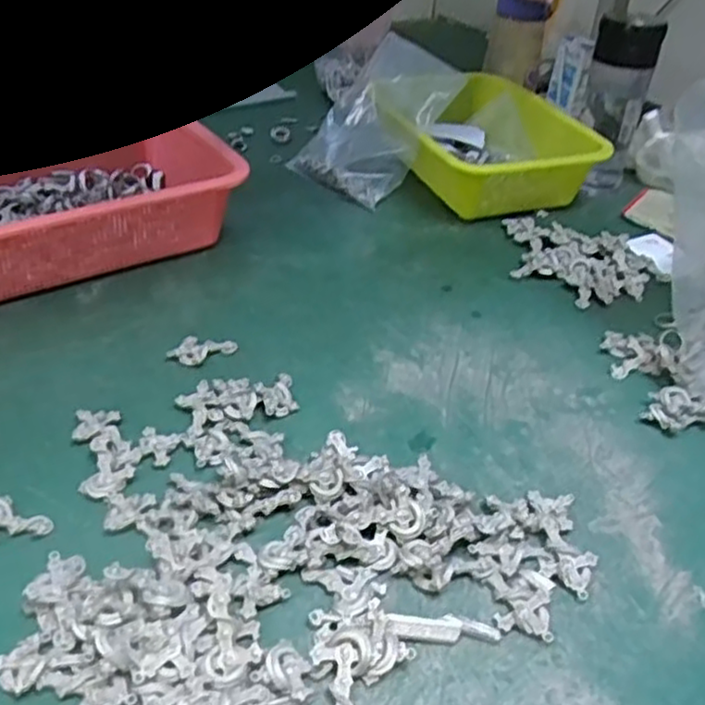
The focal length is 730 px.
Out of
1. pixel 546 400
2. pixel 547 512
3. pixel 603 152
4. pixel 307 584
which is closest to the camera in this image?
pixel 307 584

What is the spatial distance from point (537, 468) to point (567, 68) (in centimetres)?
70.7

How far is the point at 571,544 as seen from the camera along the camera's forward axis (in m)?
0.43

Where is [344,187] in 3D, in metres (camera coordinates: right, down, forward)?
(-0.009, -0.182, 0.798)

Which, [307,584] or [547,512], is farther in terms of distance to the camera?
[547,512]

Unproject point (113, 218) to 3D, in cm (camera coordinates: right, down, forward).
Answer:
(-22.9, -12.8, 69.6)

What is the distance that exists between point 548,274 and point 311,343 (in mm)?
246

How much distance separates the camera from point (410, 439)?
0.50 m

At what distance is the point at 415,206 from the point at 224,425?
39.8cm

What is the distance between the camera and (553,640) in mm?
382

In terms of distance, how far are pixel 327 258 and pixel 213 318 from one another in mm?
147

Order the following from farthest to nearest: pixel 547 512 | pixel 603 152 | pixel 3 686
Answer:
1. pixel 603 152
2. pixel 547 512
3. pixel 3 686

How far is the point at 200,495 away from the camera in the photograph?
43.2cm

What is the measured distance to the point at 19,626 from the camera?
370mm

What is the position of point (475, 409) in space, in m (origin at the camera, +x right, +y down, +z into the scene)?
(0.089, 0.042, 0.529)

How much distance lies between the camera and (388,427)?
51.0cm

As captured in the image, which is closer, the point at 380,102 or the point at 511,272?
the point at 511,272

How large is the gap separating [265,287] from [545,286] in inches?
10.17

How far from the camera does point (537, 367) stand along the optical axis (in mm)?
571

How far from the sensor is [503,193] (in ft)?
2.50

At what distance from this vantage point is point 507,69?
3.367 ft

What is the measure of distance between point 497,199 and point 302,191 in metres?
0.21

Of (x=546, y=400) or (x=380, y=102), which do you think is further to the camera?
(x=380, y=102)
